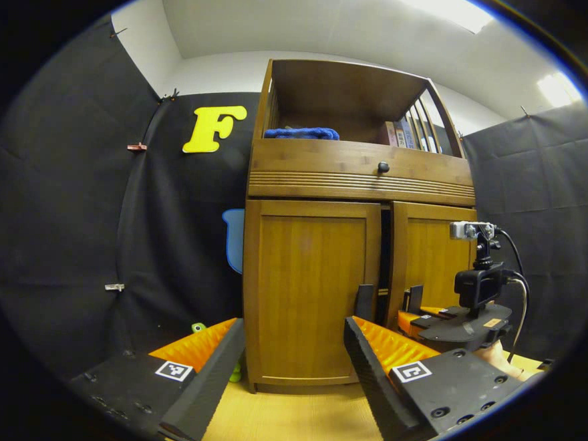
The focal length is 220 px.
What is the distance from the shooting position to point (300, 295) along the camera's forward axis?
0.412 metres

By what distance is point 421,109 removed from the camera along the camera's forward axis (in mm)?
712

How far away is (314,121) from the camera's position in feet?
2.991

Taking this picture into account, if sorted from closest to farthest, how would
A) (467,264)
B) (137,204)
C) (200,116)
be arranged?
(467,264), (137,204), (200,116)

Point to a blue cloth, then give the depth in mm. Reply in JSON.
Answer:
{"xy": [301, 134], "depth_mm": 505}

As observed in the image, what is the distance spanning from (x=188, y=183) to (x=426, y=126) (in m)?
1.074

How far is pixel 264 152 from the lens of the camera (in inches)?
18.01

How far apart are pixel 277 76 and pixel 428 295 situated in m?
0.959

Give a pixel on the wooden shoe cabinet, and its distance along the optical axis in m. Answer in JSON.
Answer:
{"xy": [310, 177], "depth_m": 0.441}

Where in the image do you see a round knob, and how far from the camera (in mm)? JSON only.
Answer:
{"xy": [383, 167], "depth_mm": 423}

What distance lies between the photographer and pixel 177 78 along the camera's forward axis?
1056 mm

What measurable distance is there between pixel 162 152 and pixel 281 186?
82.5cm

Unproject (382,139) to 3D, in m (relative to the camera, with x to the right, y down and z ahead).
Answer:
(0.381, -0.396, 0.805)

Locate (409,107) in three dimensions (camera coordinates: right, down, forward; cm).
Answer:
(52.8, -58.1, 74.4)

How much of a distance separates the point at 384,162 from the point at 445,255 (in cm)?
28.8

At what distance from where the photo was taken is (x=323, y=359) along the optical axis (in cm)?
39.8

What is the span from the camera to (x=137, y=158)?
0.818m

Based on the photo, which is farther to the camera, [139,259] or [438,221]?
[139,259]

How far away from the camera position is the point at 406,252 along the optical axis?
39.4cm

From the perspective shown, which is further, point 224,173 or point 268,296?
point 224,173
